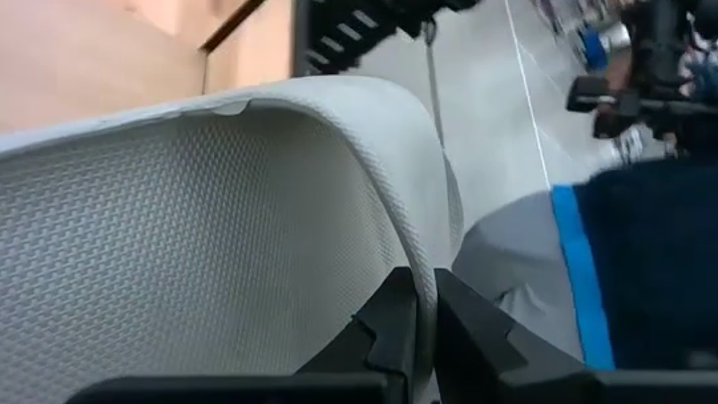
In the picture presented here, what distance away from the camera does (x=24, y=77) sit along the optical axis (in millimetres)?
289

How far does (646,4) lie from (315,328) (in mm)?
418

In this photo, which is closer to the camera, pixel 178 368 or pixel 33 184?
pixel 33 184

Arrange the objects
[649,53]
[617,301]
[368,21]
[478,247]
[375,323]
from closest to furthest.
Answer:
[375,323], [649,53], [617,301], [368,21], [478,247]

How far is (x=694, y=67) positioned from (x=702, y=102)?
3.2 cm

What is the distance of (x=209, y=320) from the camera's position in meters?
0.12

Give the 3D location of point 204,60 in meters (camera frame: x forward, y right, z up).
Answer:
(0.401, -0.141, 0.129)

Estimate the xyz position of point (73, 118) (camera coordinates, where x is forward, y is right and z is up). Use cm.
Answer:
(30.3, -19.4, 5.7)

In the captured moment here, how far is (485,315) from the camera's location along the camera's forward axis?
7.6cm

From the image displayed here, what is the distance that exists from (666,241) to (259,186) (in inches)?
27.25

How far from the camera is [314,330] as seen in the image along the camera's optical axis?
0.14 meters

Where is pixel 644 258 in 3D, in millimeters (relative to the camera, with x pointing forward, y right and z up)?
(633, 437, -87)

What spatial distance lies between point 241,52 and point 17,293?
1.492 feet

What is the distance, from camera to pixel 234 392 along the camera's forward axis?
1.37 inches

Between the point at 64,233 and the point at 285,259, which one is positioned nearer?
the point at 64,233

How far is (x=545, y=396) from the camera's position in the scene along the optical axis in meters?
0.04

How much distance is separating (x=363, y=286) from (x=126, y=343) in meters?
0.07

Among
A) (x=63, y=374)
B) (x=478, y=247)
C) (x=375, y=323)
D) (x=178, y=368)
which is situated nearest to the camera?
(x=375, y=323)

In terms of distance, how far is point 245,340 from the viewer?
132 millimetres

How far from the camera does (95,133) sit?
0.316 ft

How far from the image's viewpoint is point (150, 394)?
0.115 feet

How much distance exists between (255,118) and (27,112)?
25.0 cm

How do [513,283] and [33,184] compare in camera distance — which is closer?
[33,184]
